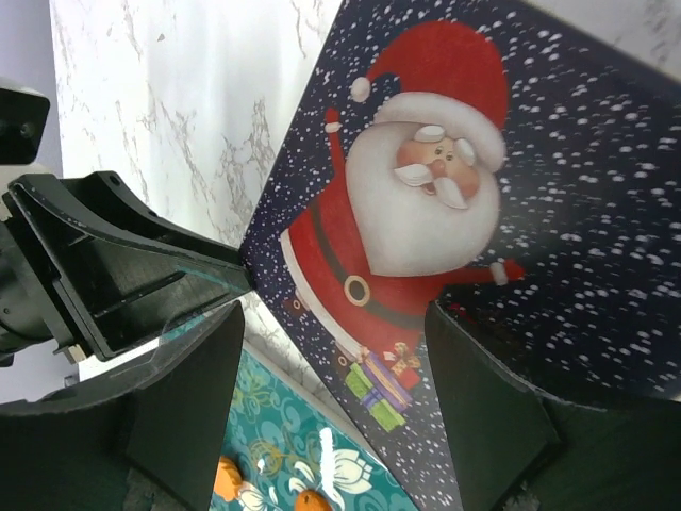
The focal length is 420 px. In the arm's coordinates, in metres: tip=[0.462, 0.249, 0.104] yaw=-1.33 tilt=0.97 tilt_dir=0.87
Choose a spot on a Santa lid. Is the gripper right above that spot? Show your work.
Santa lid: pixel (426, 203)
Going straight down, the gripper lands at: (371, 302)
Error right in the image ≈ 0.025 m
Error up in the image ≈ 0.039 m
Image right, in the arm's axes = (cos(yaw), sin(yaw)) = (cos(-1.33), sin(-1.33)) = (0.238, -0.971)
Image up, in the arm's axes = (-sin(yaw), cos(yaw)) = (0.971, 0.238)
Move = error right × image right + error up × image up = 0.025 × (0.238, -0.971) + 0.039 × (0.971, 0.238) = (0.044, -0.015) m
New position = tip + move = (0.462, 0.249) + (0.044, -0.015) = (0.506, 0.234) m
Distance to move = √(0.044² + (-0.015)²) = 0.046 m
Lined up (within 0.02 m)? 0.046 ≥ 0.02, so no
